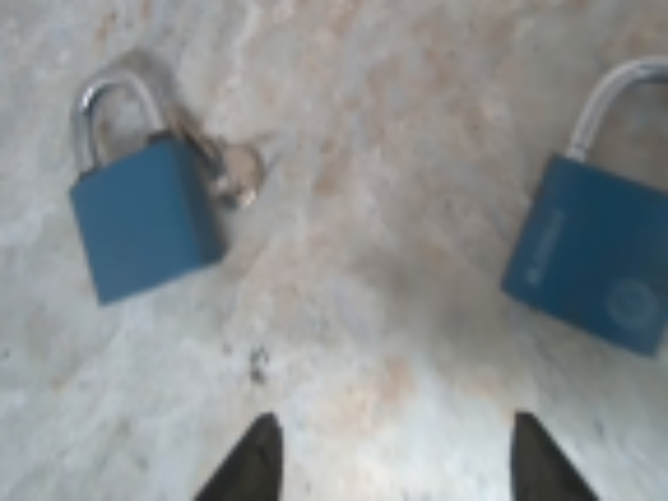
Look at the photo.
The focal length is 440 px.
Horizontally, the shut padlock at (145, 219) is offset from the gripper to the left.
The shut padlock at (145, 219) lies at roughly 5.4 inches from the camera.
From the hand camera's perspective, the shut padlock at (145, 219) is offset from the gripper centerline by 0.7 inches up.
